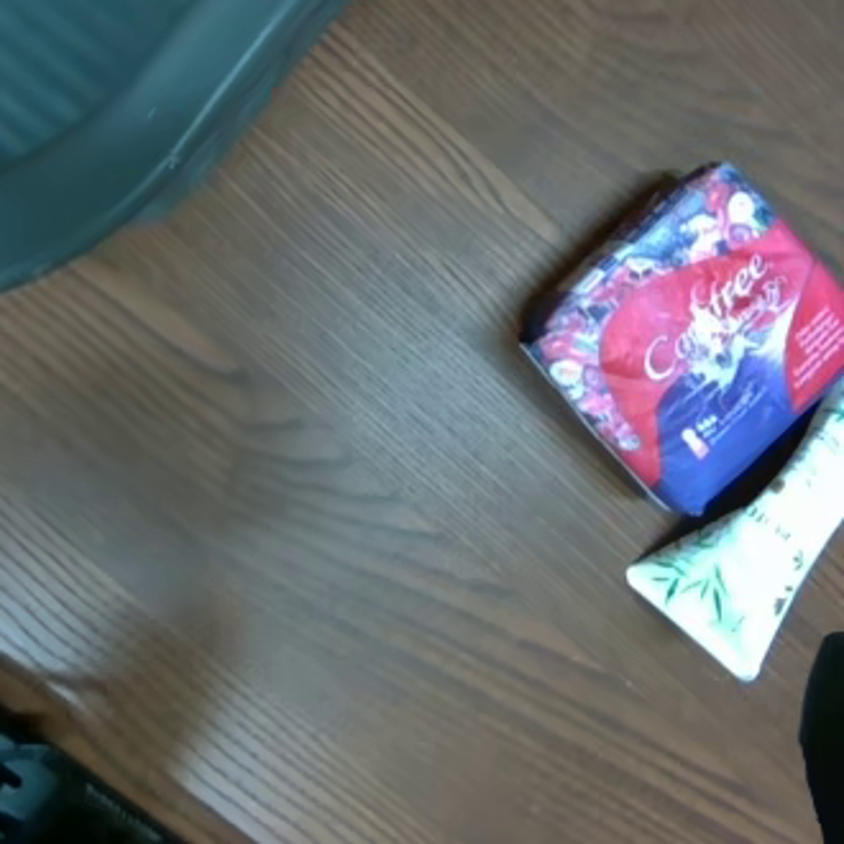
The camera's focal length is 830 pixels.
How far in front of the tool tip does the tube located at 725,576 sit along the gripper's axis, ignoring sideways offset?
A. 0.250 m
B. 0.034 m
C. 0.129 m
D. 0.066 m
A
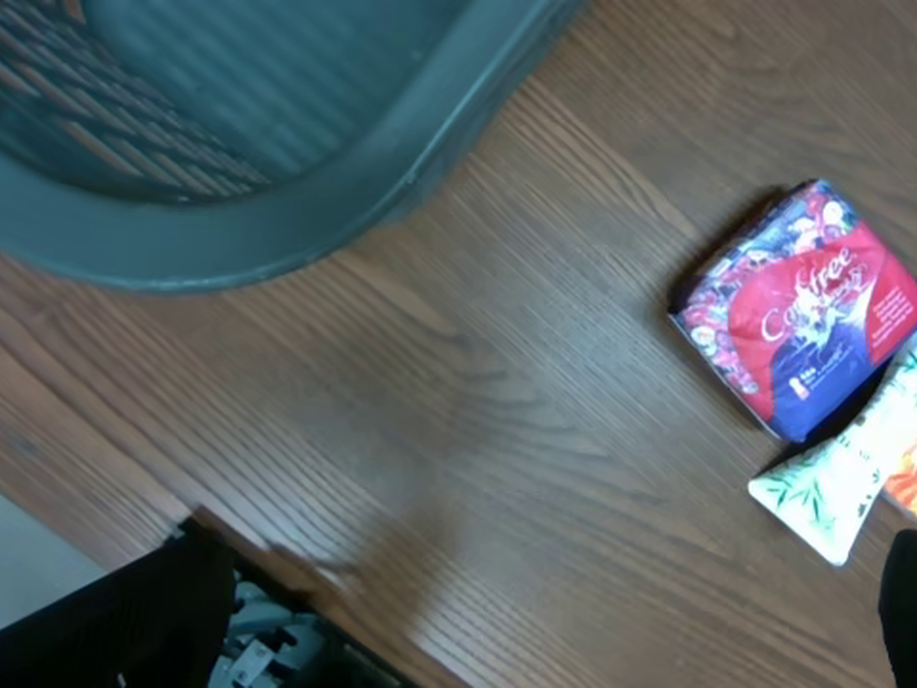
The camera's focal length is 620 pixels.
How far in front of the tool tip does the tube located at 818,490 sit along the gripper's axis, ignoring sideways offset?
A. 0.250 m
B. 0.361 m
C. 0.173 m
A
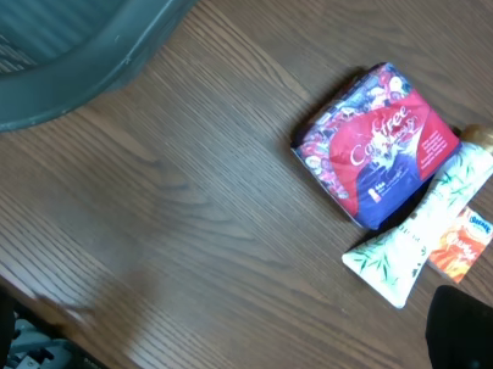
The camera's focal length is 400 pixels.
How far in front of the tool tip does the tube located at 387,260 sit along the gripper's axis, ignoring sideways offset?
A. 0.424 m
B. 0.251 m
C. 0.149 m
B
